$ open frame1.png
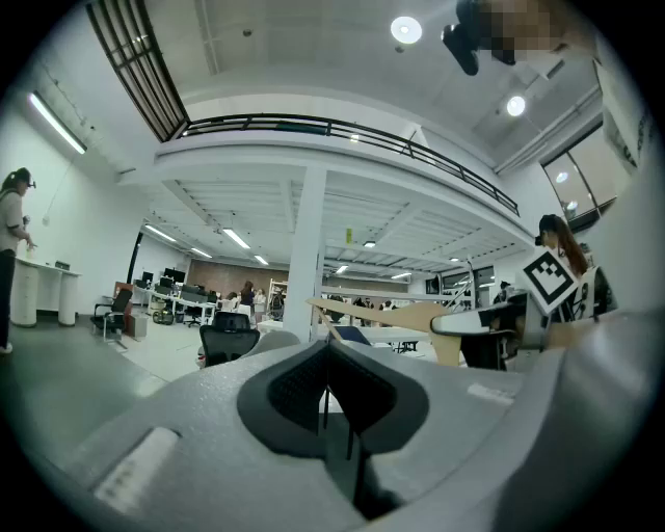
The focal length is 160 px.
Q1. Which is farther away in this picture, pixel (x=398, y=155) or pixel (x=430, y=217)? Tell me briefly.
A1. Looks like pixel (x=430, y=217).

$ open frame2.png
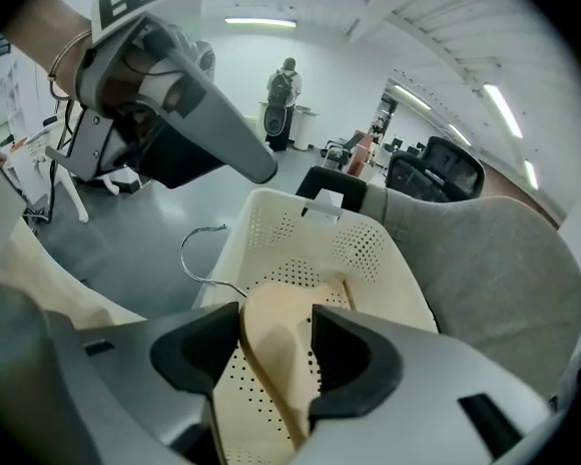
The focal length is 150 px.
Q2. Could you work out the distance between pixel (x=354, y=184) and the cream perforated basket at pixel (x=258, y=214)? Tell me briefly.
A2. Around 0.18 meters, point to point.

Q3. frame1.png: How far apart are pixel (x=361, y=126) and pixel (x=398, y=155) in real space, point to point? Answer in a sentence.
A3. The distance is about 1.03 meters.

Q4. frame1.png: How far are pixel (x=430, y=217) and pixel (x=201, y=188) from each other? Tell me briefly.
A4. roughly 4.17 meters

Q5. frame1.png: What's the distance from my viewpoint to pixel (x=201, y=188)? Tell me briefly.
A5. Approximately 2.13 meters.

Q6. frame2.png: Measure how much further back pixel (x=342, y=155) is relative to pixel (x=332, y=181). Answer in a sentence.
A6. Pixel (x=342, y=155) sits 2.36 meters further back.

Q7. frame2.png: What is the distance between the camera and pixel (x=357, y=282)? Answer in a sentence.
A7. I'd say 0.30 meters.

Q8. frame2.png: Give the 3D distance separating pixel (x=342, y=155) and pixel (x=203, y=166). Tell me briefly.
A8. Close to 3.06 meters.

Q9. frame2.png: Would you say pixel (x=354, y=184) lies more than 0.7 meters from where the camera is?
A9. Nope

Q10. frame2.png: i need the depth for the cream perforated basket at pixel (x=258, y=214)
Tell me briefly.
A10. Depth: 0.25 meters.

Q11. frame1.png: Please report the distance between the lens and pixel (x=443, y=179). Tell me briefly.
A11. Close to 1.69 meters.

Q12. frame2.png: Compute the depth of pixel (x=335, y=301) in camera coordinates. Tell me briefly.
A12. Looks like 0.30 meters.

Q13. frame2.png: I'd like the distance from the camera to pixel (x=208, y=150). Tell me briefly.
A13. Around 0.08 meters.

